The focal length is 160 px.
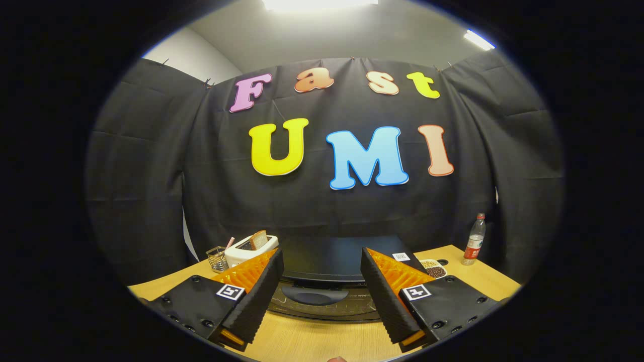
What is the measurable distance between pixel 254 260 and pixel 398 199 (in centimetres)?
67.8

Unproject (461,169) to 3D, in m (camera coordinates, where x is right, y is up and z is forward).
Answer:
(0.706, 0.110, 0.647)

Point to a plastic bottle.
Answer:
(474, 239)

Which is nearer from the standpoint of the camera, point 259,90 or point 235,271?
point 235,271

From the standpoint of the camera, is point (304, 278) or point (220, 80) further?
point (220, 80)

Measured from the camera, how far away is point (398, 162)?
688 mm

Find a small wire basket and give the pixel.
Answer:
[217,258]

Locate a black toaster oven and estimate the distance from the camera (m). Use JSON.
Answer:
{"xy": [329, 258], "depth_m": 0.317}

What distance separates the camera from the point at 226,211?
0.747 m

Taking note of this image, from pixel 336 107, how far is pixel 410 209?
67.3cm

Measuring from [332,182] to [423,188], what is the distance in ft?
1.393

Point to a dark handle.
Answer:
[315,294]

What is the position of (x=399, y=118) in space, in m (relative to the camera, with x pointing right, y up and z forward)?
(0.375, 0.402, 0.716)

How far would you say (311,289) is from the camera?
217 mm

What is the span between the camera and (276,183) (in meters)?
0.739

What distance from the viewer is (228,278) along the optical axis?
7.7 cm

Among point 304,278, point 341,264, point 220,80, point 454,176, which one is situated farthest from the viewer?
point 220,80

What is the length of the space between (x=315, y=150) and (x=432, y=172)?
571mm

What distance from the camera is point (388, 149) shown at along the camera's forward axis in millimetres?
698

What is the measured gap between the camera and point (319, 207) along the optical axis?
70.9 cm

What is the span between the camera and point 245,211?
73.9 centimetres

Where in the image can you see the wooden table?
(312, 342)

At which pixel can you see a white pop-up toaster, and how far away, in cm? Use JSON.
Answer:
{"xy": [250, 248], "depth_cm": 44.2}
